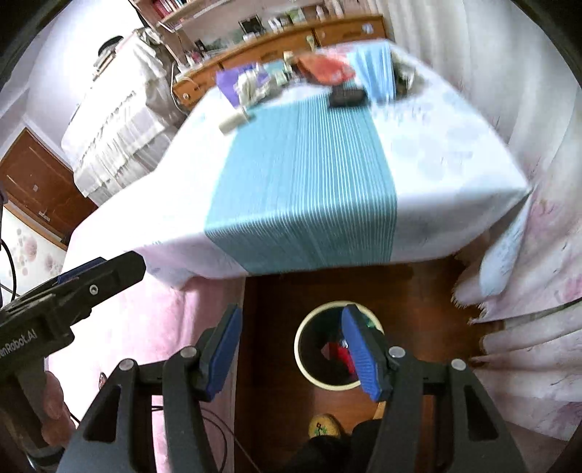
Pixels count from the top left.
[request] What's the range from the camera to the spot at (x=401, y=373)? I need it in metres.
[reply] 0.066
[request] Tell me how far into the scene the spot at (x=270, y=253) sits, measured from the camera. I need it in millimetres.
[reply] 302
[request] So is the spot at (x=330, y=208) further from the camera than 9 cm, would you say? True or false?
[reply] True
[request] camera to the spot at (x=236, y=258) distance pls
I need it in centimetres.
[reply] 32.3
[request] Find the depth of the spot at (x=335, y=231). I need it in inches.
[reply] 9.7
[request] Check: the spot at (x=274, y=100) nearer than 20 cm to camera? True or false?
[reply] False
